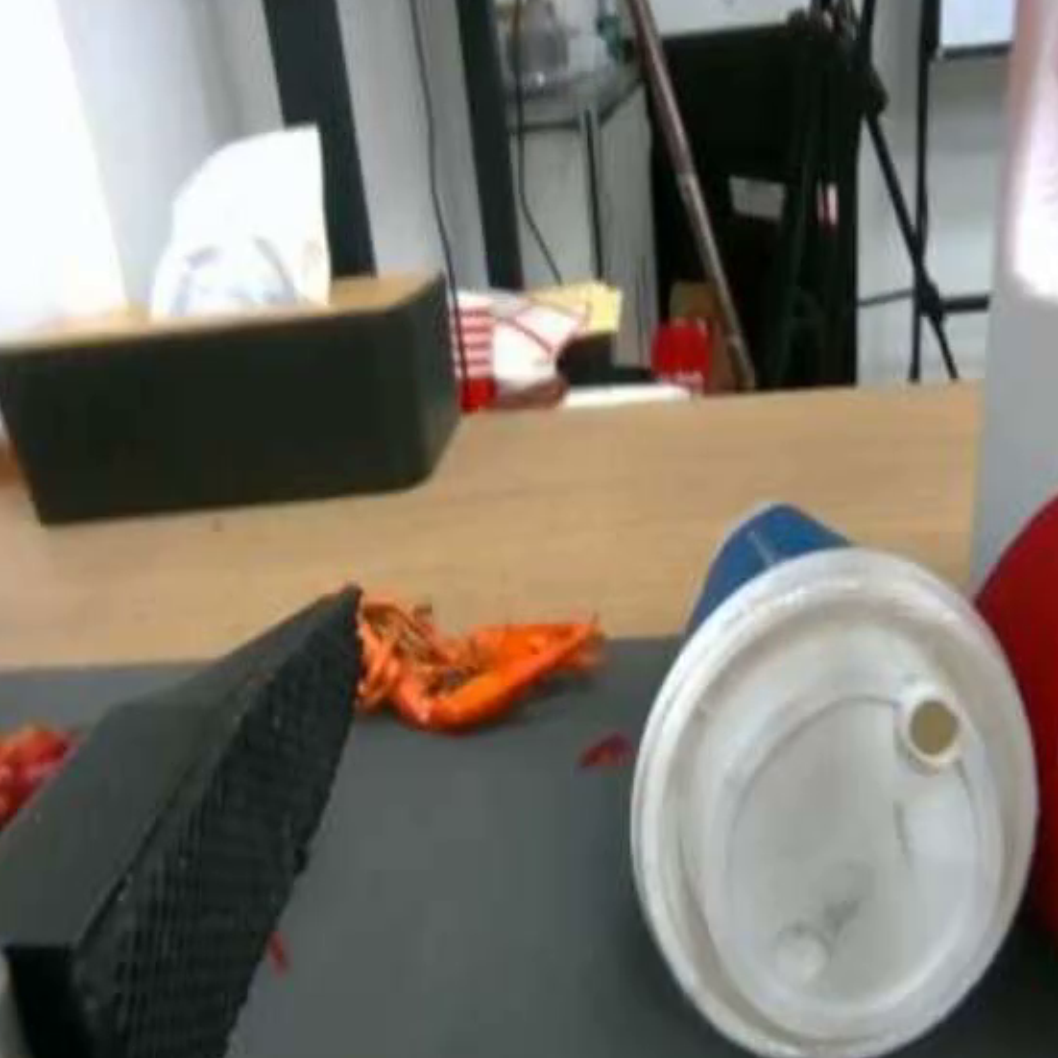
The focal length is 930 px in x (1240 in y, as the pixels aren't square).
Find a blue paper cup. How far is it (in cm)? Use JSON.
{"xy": [826, 797], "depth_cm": 20.9}
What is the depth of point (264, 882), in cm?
9.8
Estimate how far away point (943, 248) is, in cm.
250.8
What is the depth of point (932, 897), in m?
0.212
